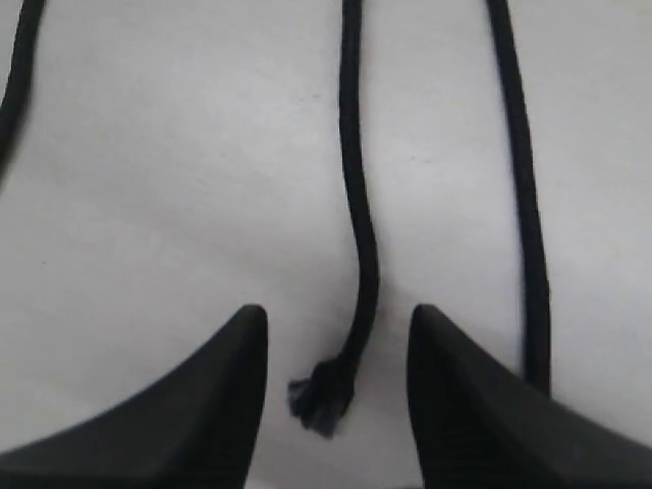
(1) Which sits closer to the camera, the spot at pixel column 54, row 419 or the spot at pixel column 154, row 417, in this frame?
Solution: The spot at pixel column 154, row 417.
(2) Work out how far the spot at pixel column 433, row 372 is from the camera's viewpoint.
Solution: 9.7 cm.
(3) How far away does the spot at pixel column 586, row 175 sit from the point where this was shot?
Solution: 17.5 cm.
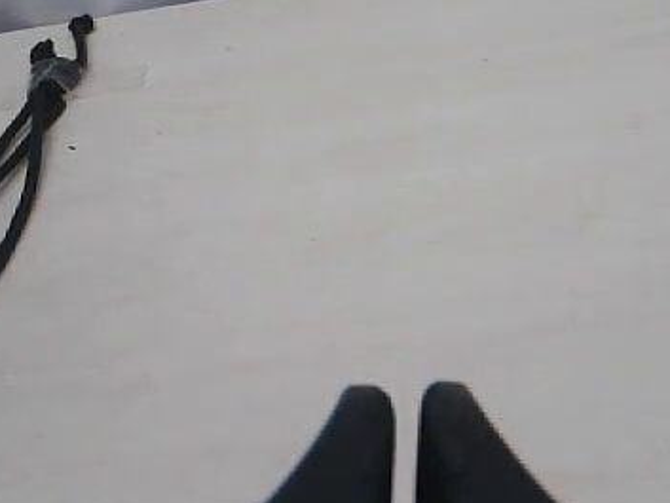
(4) Which sits closer to the camera, the spot at pixel column 513, row 238 or the spot at pixel column 471, row 76, in this frame?
Solution: The spot at pixel column 513, row 238.
(5) Work out how far the spot at pixel column 99, row 224 is from the camera's viewpoint.
Solution: 49.7 cm.
(6) How far away does the spot at pixel column 555, row 164 sit from the point where this was shot?
Solution: 46.2 cm.
